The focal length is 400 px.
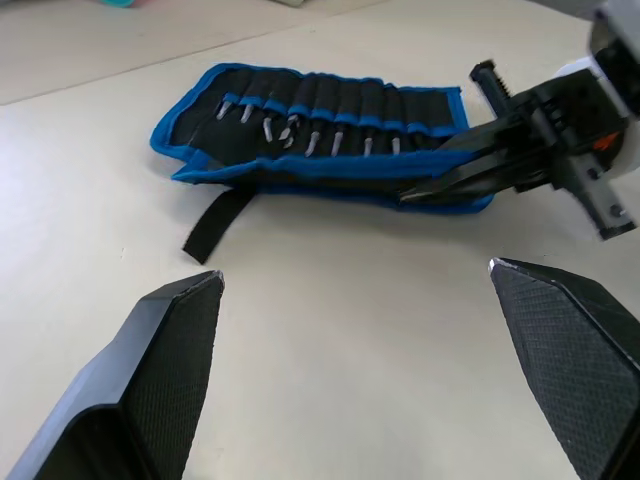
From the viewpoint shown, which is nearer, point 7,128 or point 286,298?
point 286,298

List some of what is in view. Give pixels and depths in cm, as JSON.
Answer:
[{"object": "strap", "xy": [218, 225], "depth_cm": 20.5}]

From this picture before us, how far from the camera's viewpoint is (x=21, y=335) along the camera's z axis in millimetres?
151

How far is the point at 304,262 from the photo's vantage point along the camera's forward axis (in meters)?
0.195

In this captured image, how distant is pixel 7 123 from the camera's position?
245 millimetres

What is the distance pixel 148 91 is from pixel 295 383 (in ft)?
0.801

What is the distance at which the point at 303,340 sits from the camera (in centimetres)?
16.5

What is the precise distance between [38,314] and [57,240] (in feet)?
0.138

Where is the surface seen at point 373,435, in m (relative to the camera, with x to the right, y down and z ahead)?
(0.019, 0.072, 0.142)

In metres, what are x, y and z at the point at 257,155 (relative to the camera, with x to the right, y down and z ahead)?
(-0.038, -0.049, 0.234)

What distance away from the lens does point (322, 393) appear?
0.150 meters

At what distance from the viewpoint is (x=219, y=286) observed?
10.1cm

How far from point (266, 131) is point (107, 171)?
3.76 inches

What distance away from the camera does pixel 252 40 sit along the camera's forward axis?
37.3 cm

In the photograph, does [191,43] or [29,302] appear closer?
[29,302]

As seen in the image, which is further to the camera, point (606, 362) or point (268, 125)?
point (268, 125)

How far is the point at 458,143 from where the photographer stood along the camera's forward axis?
20.0 cm

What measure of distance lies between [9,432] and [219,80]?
238 millimetres
